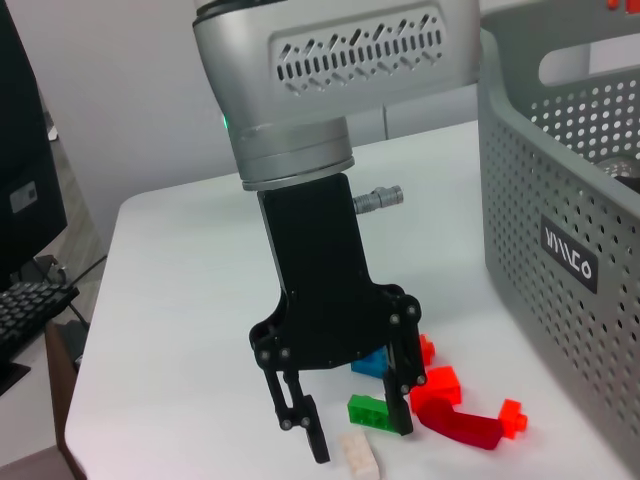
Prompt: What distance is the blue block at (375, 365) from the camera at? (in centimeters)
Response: roughly 40.8 cm

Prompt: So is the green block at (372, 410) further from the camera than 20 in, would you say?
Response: nope

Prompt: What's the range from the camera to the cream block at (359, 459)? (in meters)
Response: roughly 0.355 m

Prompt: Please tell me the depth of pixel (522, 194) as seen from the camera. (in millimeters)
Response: roughly 363 mm

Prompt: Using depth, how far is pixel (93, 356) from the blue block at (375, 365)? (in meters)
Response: roughly 0.228 m

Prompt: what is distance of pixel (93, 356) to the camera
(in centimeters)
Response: roughly 48.0 cm

